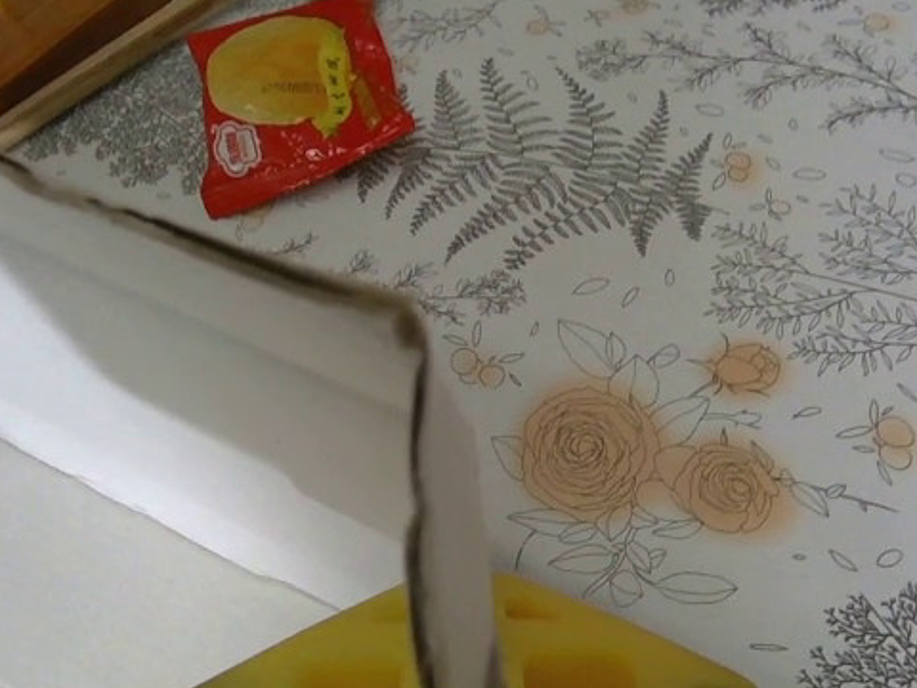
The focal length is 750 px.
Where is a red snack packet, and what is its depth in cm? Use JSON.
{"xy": [302, 100], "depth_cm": 29.3}
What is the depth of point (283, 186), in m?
0.279
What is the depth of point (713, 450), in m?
0.221
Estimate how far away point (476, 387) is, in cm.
23.9
